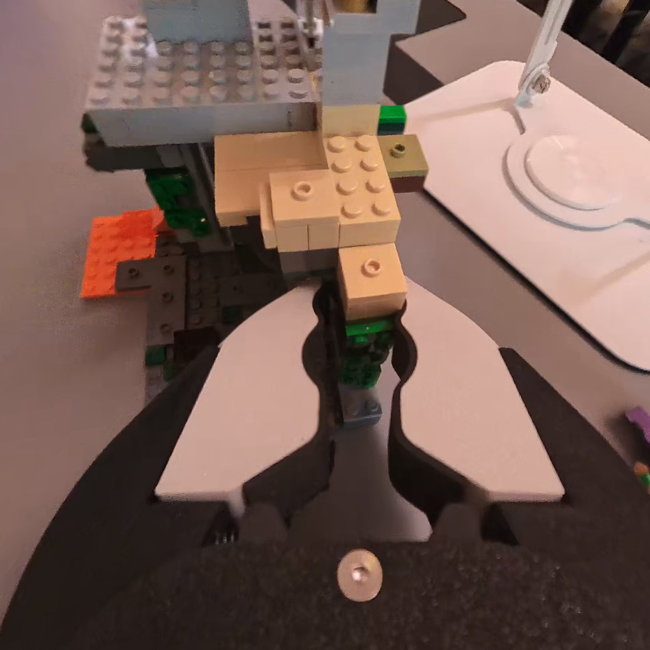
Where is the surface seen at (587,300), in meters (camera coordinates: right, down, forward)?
(0.141, -0.014, 0.192)

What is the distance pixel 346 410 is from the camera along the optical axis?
0.16m

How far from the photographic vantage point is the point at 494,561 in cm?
5.0

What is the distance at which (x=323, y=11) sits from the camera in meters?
0.08

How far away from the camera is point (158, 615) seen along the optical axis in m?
0.05

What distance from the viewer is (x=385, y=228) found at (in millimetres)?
100

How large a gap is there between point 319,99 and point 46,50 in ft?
0.95

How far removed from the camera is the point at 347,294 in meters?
0.10

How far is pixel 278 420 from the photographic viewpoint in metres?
0.08

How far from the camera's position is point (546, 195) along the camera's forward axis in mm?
217

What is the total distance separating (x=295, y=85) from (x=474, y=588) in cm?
13.0

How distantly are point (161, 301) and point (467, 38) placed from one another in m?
0.33

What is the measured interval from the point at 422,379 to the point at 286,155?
0.08 meters

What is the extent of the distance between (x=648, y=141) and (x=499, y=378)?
0.950 ft

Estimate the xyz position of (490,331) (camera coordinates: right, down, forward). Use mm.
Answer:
(85, 3, 189)

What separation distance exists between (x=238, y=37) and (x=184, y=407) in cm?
12.0

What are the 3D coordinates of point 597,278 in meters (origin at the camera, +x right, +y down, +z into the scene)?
(0.151, -0.026, 0.197)

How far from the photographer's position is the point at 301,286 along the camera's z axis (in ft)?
0.39
